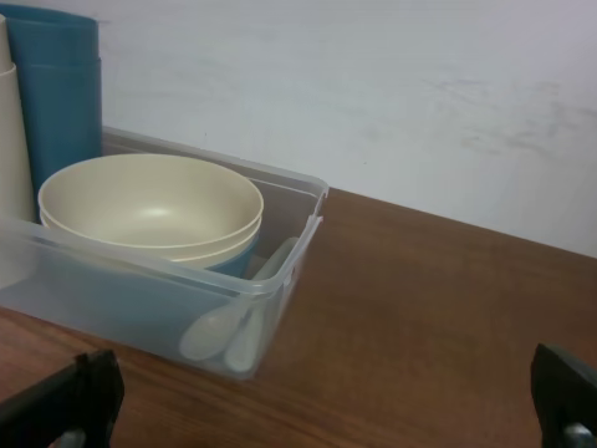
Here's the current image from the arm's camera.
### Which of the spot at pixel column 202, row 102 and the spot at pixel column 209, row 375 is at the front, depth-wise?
The spot at pixel column 209, row 375.

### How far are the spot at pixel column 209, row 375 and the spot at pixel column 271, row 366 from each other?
Approx. 4.7 centimetres.

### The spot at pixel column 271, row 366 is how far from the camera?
Approx. 31.2 centimetres.

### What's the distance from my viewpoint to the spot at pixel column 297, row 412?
Approx. 28.1 centimetres.

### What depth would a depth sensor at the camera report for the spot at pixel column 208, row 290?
Approx. 24.6 centimetres.

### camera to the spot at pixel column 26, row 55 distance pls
Approx. 31.1 centimetres.

